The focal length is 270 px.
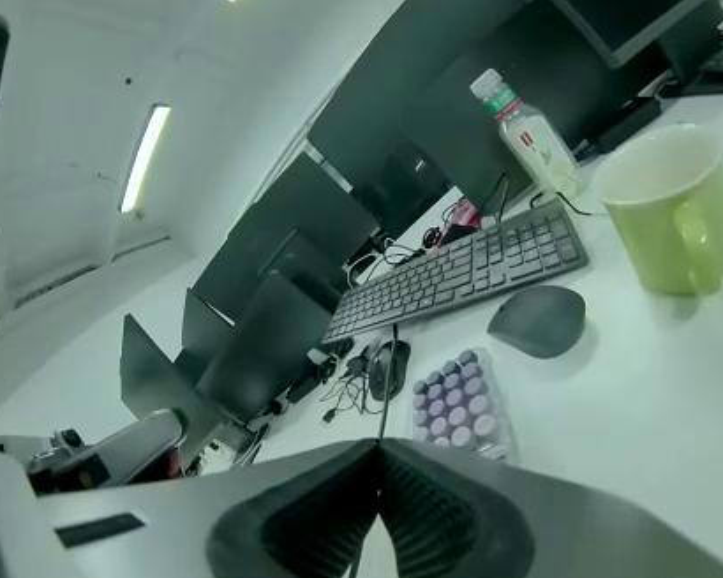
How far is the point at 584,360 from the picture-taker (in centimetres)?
15.6

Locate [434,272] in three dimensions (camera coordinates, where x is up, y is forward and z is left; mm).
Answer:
(24, 369, -104)

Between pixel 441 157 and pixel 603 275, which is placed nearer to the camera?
pixel 603 275

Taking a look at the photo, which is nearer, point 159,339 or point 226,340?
point 226,340

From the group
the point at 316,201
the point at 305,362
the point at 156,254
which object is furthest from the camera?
the point at 156,254

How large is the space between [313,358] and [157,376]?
14.52 inches

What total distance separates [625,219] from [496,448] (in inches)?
6.78

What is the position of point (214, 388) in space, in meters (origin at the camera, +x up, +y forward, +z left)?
(-0.336, 0.832, 0.513)

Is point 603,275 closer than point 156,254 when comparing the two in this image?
Yes

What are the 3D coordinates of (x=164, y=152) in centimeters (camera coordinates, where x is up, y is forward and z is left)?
(162.8, 264.5, 235.4)

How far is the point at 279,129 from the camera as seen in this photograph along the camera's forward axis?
278.5cm

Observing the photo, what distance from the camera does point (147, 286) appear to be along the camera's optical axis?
10.021 ft

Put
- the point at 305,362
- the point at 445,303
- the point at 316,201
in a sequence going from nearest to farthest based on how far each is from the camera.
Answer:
the point at 445,303
the point at 305,362
the point at 316,201

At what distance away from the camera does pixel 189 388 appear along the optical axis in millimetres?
479

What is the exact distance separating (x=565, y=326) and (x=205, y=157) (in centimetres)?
392.4

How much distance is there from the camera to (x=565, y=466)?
118 mm

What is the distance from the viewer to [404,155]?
0.625 metres

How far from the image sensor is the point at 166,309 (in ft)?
9.943

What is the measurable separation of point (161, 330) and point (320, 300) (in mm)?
3185

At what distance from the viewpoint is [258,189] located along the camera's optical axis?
3111 mm

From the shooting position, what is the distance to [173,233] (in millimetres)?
3704

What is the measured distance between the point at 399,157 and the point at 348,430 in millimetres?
617

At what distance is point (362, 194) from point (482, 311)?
55.7cm
